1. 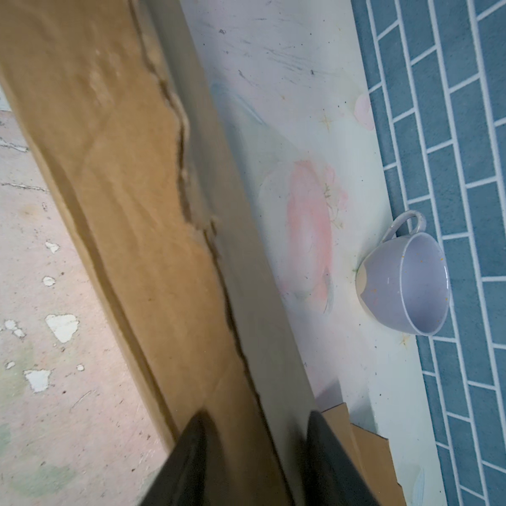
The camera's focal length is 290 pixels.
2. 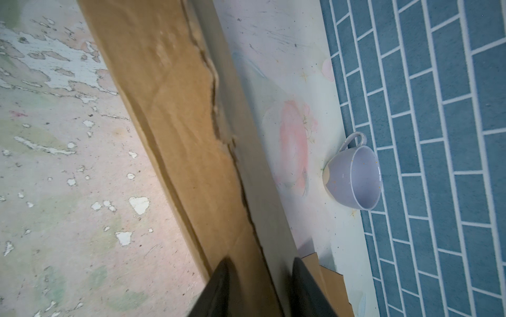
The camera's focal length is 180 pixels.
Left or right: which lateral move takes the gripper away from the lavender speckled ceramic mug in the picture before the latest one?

left

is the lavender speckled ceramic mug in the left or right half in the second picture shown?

right

